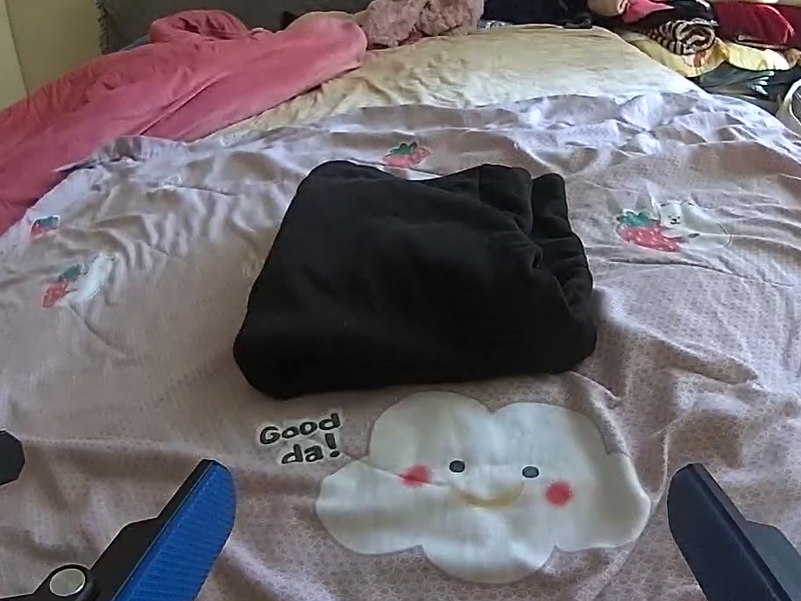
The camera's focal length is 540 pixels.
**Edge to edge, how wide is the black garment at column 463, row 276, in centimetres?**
I'd estimate 20 centimetres.

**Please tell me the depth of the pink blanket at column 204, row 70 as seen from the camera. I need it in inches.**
The camera is 38 inches from the pink blanket at column 204, row 70.

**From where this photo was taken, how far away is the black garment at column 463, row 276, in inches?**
The depth is 11 inches.

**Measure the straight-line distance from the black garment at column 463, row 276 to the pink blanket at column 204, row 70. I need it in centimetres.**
Somewhere around 100 centimetres.

